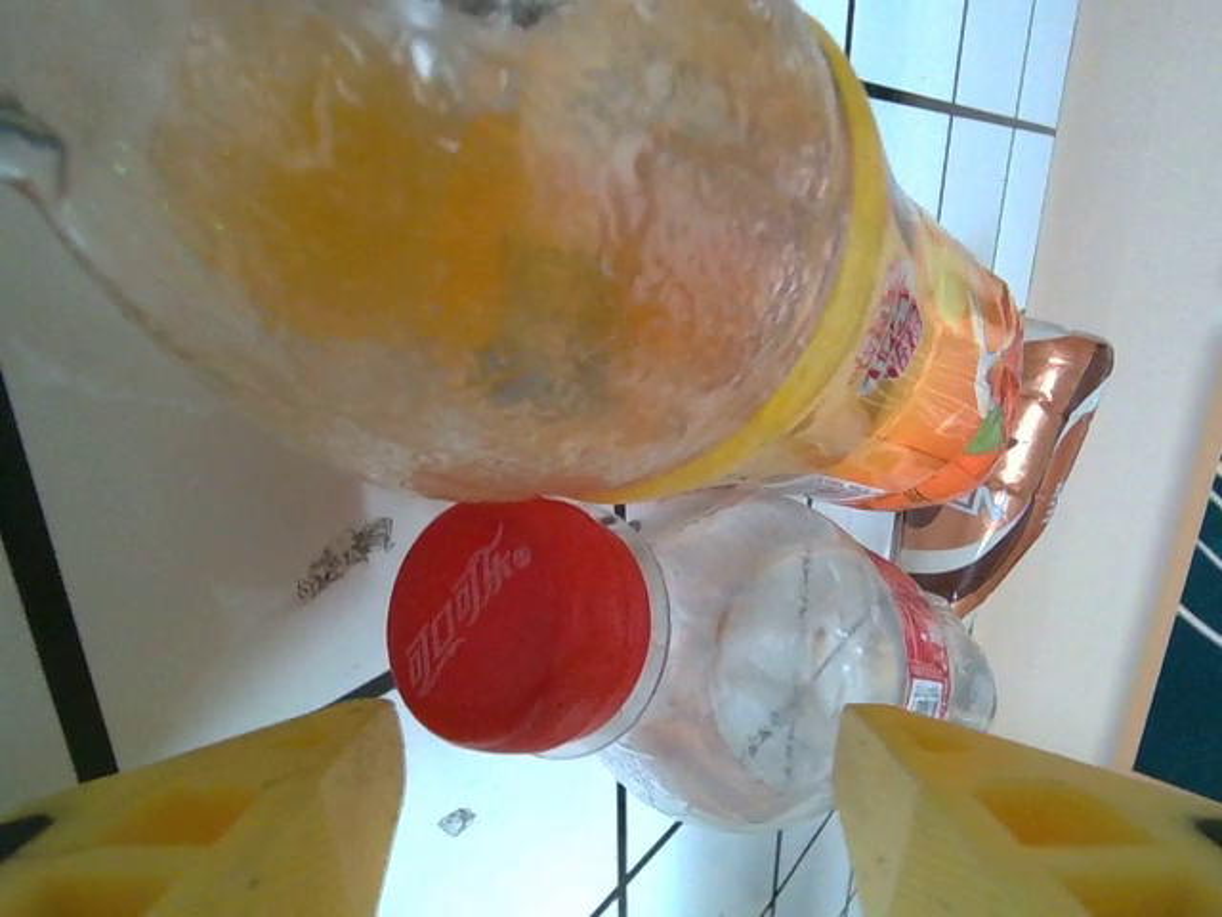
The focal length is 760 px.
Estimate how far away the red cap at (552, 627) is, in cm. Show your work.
Physical span: about 3.1 cm
Opposite edges: (388, 627), (652, 627)
Span in the image = 652 - 388 = 264 px
Distance = focal length * physical span / span in the image = 760 * 3.1 / 264 = 8.9 cm
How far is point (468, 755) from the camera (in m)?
0.140
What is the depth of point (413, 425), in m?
0.064
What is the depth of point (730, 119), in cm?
6.4
